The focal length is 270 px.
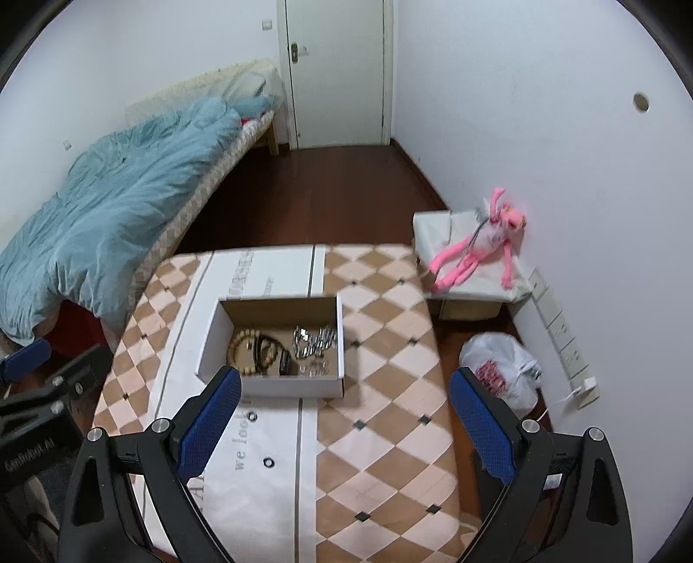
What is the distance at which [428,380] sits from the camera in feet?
1.120

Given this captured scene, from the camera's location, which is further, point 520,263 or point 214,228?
point 214,228

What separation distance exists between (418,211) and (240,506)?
151.5 cm

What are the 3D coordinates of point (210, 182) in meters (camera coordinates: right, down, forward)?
(-0.515, -0.430, 0.871)

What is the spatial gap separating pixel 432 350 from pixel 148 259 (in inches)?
27.00

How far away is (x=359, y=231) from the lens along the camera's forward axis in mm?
1313

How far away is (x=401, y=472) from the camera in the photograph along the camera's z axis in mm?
263

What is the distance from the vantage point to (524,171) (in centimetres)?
64.0

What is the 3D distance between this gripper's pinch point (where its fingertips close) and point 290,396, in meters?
0.230

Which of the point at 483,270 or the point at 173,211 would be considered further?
the point at 483,270

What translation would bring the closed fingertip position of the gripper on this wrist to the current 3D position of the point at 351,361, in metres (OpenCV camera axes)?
(0.009, 0.057, 0.239)

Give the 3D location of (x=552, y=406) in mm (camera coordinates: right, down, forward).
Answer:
(633, 341, 575)

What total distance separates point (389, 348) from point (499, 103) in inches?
37.01

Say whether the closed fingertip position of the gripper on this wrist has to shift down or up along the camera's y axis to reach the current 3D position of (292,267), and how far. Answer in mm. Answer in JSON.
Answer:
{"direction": "up", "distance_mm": 87}

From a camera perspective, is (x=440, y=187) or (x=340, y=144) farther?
(x=340, y=144)

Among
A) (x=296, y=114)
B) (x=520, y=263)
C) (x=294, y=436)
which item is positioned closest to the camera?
(x=294, y=436)

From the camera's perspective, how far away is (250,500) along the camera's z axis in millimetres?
237

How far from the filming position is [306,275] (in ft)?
1.574

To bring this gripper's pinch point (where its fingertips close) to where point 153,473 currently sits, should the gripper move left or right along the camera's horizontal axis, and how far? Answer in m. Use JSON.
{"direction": "left", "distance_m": 0.050}

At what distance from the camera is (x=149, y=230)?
542mm

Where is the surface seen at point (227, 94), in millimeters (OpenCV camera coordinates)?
(-957, -1638, 1571)

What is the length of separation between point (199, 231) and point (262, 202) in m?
0.433

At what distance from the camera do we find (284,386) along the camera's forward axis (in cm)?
29.5

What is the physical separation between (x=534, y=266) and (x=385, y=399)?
0.687 meters

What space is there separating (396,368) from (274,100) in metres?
2.182

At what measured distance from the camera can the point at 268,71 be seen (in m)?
1.496

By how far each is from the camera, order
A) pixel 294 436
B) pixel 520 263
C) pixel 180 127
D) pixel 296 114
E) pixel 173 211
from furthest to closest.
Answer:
1. pixel 296 114
2. pixel 180 127
3. pixel 520 263
4. pixel 173 211
5. pixel 294 436
